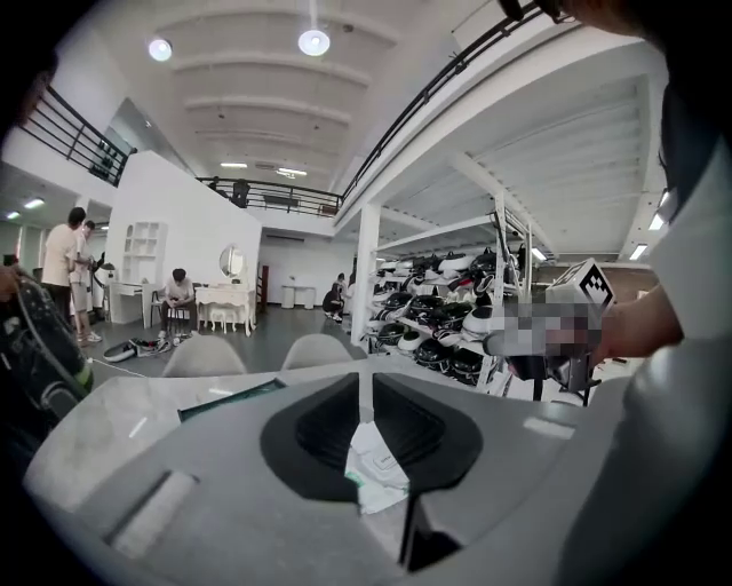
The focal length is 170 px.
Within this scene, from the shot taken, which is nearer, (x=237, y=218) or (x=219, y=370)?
(x=219, y=370)

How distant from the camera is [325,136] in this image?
16.705 feet

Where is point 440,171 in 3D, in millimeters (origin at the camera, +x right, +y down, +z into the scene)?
(1124, -1760, 2146)

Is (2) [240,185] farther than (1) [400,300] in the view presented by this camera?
Yes

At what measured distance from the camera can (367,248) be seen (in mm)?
2965

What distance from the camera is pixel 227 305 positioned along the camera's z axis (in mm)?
2785

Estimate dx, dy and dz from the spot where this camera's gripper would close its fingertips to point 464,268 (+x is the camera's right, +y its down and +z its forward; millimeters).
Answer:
(818, -231, 1200)

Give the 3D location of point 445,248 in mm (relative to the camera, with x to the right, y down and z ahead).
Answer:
(1114, -567, 2236)

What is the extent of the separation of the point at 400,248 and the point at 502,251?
1.63 meters

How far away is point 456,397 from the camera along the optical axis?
65 millimetres

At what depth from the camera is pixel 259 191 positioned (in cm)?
485.7

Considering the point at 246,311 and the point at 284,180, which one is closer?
the point at 246,311

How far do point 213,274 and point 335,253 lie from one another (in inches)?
163.13

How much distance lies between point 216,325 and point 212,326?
0.11 meters

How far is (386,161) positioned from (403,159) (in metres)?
0.39

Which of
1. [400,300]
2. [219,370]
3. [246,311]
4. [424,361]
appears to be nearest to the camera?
[219,370]

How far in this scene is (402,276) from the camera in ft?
6.62

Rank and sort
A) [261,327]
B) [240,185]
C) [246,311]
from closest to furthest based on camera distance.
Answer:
[246,311] < [261,327] < [240,185]

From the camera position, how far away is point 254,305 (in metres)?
3.22

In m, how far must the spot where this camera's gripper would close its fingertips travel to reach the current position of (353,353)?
2.94

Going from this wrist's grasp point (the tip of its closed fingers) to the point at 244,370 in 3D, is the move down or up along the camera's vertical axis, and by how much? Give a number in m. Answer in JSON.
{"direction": "down", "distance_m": 0.284}

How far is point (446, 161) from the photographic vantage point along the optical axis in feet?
5.31

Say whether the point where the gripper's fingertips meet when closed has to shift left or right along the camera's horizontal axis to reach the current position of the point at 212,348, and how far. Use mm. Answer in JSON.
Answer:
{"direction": "left", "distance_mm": 671}

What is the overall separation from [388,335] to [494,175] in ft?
9.10

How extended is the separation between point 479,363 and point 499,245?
3.011ft

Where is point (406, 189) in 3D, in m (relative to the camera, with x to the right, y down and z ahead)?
(0.745, -1.802, 2.803)

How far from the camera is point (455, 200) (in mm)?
2895
